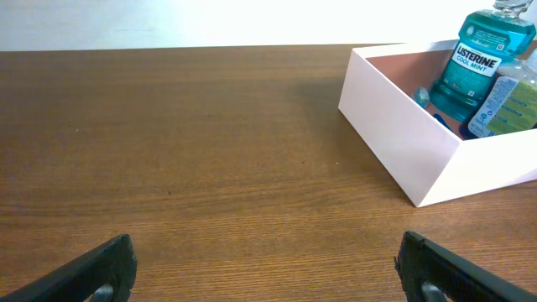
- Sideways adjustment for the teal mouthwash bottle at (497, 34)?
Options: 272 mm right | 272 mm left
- 272 mm right
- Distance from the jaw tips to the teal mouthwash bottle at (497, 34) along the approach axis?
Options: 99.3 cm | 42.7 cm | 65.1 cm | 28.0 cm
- 28.0 cm
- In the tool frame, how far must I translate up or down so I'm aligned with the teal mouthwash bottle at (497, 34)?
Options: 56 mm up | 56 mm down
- 56 mm up
